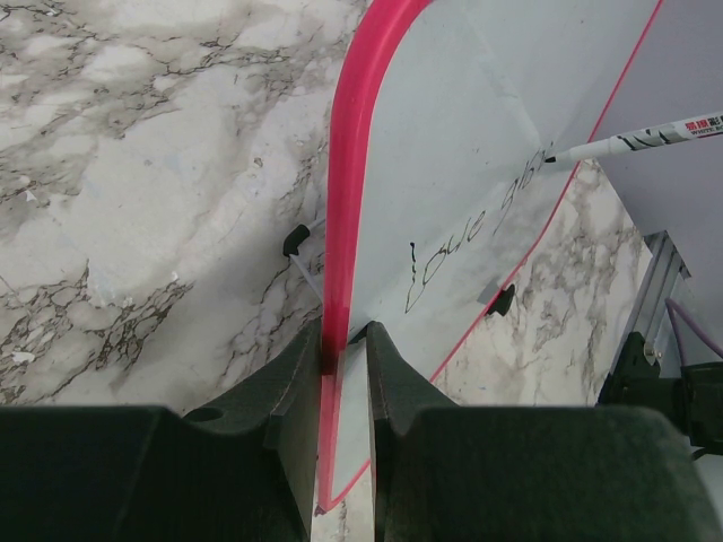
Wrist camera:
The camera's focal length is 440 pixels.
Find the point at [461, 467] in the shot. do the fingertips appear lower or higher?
Higher.
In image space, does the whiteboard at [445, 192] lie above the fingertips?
Yes.
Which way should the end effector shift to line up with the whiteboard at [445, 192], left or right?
Right.
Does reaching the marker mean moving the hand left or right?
Right.
